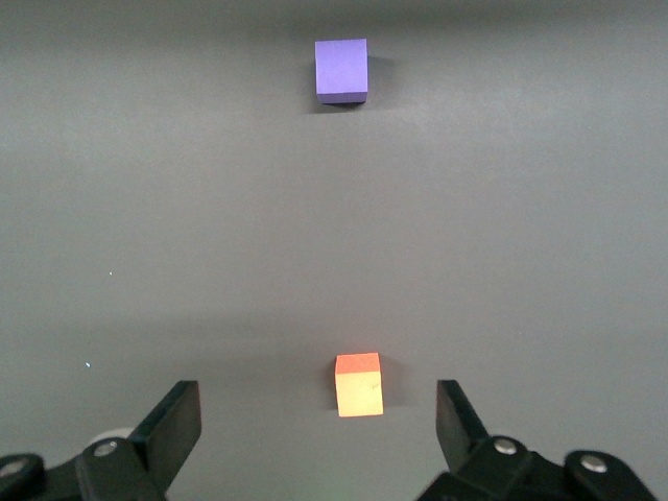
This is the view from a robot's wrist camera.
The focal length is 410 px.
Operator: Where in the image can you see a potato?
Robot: Not in the image
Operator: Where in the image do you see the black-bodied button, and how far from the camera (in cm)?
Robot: No black-bodied button in this image
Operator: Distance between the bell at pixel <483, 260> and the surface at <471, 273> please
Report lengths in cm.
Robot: Bell not visible
